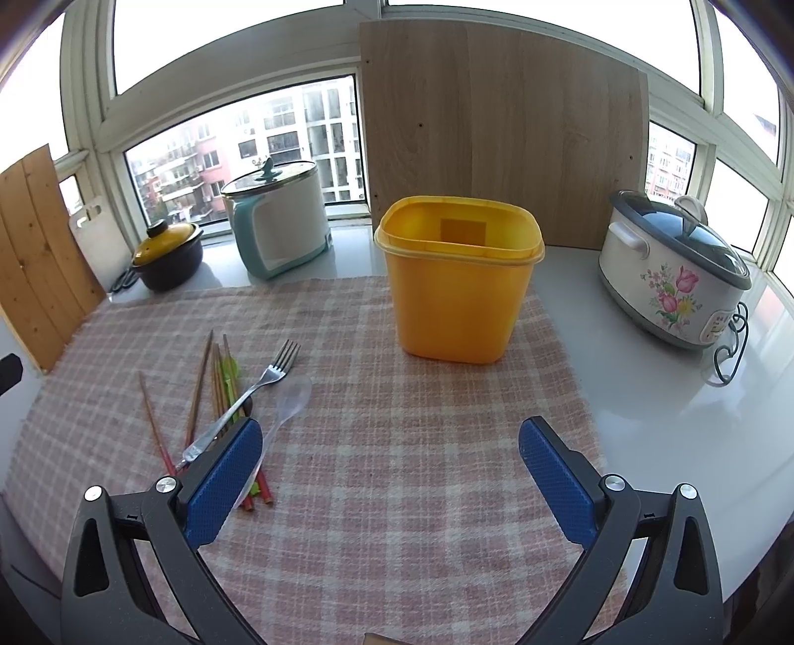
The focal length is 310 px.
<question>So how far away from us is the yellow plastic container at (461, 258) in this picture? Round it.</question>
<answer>That's 22 cm.</answer>
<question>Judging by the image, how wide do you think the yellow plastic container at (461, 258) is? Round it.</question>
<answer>12 cm or so.</answer>
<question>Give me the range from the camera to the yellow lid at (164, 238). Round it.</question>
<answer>Approximately 44 cm.</answer>
